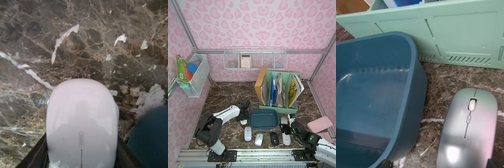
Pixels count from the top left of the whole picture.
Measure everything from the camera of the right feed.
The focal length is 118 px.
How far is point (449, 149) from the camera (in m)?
0.129
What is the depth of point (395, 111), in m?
0.195
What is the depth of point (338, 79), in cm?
25.8
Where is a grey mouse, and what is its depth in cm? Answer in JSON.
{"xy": [468, 135], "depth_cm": 12.6}
